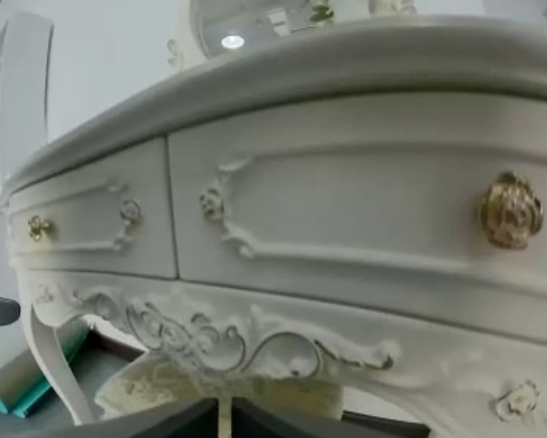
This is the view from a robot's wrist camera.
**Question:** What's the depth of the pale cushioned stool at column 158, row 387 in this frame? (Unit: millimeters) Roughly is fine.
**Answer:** 251 mm

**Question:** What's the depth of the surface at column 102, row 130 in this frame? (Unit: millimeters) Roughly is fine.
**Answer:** 169 mm

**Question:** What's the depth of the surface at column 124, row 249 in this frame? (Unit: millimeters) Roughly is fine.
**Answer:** 192 mm

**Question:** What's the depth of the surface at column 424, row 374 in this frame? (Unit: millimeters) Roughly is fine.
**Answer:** 105 mm

